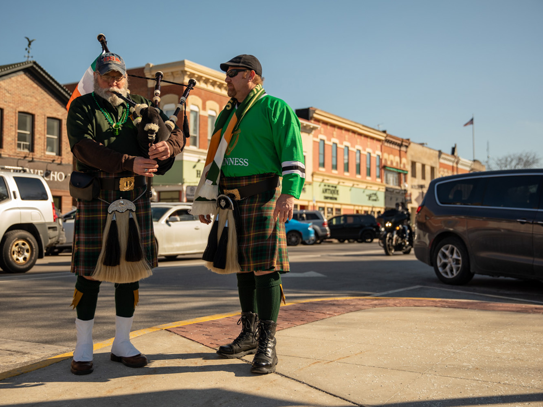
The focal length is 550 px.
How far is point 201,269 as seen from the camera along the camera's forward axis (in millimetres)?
10935

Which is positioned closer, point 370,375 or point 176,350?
point 370,375

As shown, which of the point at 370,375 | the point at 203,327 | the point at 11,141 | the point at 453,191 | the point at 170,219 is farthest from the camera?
the point at 11,141

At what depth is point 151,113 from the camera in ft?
11.3

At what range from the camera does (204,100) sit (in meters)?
31.5

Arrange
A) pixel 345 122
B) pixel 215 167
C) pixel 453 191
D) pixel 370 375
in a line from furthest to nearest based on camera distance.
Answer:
1. pixel 345 122
2. pixel 453 191
3. pixel 215 167
4. pixel 370 375

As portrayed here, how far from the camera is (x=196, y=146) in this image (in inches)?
1235

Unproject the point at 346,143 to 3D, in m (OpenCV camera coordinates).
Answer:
(6.20, -5.03, 45.79)

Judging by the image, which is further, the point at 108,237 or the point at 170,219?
the point at 170,219

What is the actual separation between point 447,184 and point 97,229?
6861 mm

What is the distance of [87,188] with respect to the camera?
3.42m

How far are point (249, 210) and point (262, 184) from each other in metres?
0.19

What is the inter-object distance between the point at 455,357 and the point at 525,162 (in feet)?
212

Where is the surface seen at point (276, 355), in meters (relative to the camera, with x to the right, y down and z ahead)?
(0.03, 1.00, 3.62)

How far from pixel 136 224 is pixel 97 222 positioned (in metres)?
0.24

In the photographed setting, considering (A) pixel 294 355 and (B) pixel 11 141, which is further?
(B) pixel 11 141

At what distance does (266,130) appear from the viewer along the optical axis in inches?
146

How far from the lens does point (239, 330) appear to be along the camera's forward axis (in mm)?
4665

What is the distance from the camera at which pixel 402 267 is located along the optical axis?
11.8 meters

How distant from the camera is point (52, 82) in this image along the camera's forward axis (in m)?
26.6

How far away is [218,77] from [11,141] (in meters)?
12.3

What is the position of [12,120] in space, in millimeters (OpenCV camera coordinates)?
(-11601, -3738, 24904)

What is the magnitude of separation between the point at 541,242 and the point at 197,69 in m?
25.9
